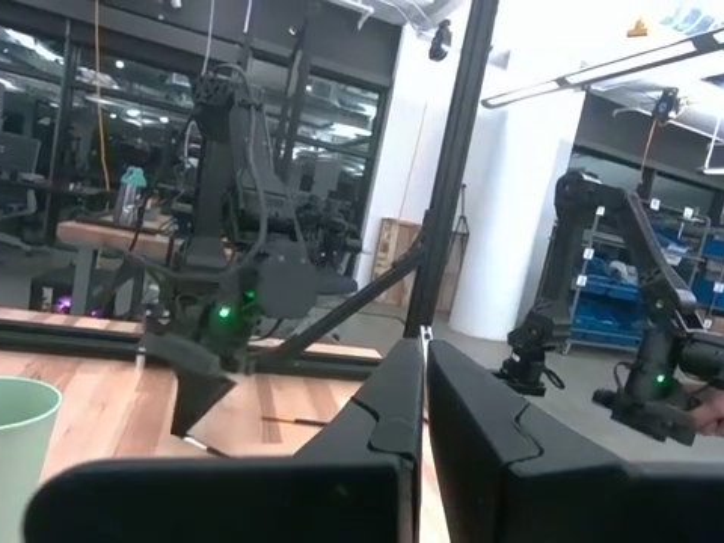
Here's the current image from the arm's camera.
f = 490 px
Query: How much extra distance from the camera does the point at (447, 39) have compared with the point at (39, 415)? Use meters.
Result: 3.90 m.
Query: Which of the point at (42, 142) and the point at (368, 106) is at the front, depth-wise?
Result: The point at (42, 142).
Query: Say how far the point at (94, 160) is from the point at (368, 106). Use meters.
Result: 2.33 m.
